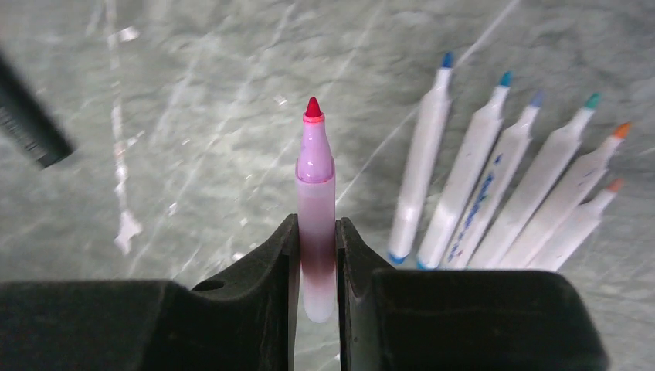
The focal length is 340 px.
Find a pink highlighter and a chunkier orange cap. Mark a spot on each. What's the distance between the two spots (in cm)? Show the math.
Pink highlighter: at (314, 165), depth ≈ 11.1 cm
Chunkier orange cap: at (622, 131), depth ≈ 14.4 cm
Difference in the image plane ≈ 13.3 cm
Depth difference = 14.4 − 11.1 = 3.3 cm
Total distance = √(difference in the image plane² + depth difference²) = √(13.3² + 3.3²) = 13.7 cm
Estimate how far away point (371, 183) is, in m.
0.18
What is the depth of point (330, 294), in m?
0.14
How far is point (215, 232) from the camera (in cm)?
21.7
